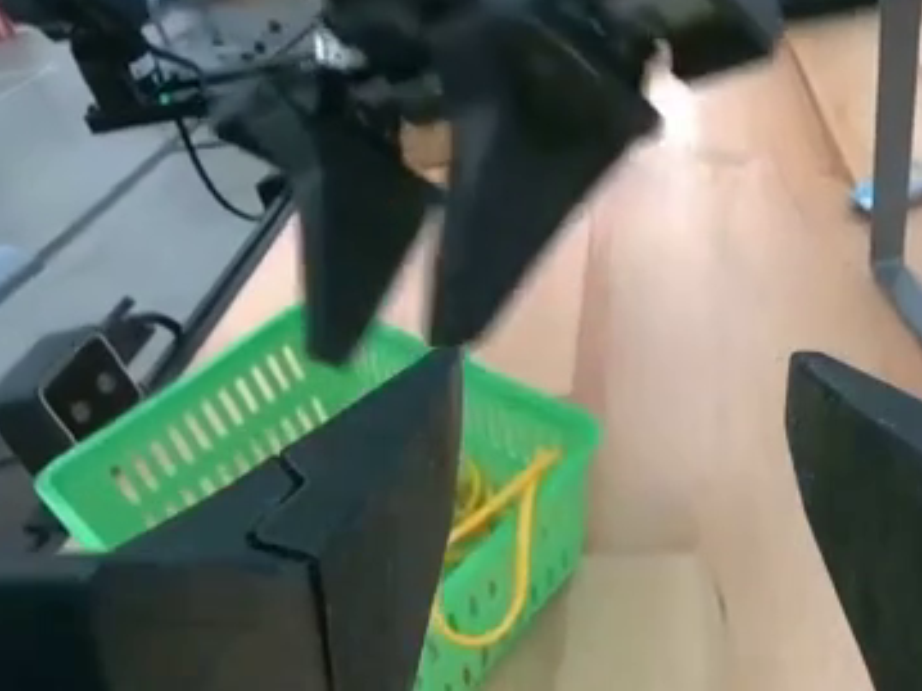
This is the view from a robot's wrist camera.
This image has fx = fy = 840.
Would moving the gripper 400 mm in its pointing direction leave it still before the green basket at 234,430? Return a boolean. -> False
what's the in-plane offset to the green basket at 234,430 from the tool tip's line
Tell me briefly. -> Move 131 mm left and 117 mm down.
